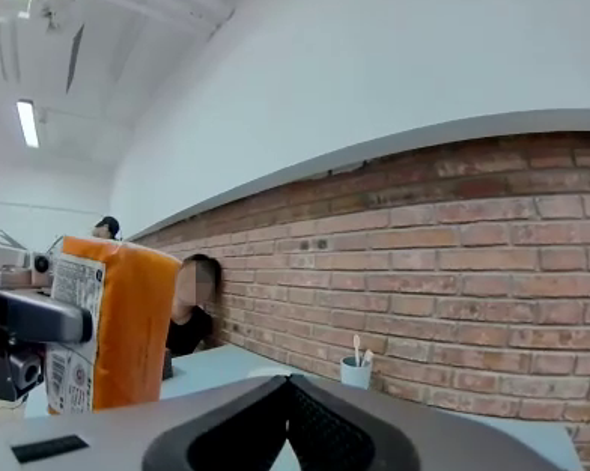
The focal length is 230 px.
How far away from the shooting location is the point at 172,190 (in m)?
1.315

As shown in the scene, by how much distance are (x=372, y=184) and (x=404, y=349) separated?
0.475m

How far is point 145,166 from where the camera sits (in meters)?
1.905

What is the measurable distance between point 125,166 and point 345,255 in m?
3.399

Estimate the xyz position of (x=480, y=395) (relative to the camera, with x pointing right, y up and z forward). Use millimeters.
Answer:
(456, -368, 375)

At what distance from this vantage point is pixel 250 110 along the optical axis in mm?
876

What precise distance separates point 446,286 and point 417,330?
13.4 centimetres

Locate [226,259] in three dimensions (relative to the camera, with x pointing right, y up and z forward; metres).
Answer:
(-0.334, -0.113, 1.075)

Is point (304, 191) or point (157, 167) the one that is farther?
point (157, 167)

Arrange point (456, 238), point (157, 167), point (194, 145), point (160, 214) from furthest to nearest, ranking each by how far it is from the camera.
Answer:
point (157, 167) → point (160, 214) → point (194, 145) → point (456, 238)

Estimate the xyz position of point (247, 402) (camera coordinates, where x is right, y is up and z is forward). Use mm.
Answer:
(-19, -64, 73)

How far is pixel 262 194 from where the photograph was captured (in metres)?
0.959

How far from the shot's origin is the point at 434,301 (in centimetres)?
50.1

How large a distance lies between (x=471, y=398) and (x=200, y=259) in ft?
3.792

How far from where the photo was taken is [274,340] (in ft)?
2.660

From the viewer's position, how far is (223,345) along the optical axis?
40.20 inches

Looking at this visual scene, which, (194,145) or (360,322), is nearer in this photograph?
(360,322)

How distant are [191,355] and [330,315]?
1.975ft

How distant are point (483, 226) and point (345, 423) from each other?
0.589m

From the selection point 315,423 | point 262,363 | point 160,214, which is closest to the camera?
point 315,423

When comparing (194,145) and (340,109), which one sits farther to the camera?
(194,145)

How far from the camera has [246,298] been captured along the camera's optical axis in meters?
0.947

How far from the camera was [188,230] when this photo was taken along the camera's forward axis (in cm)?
138.8
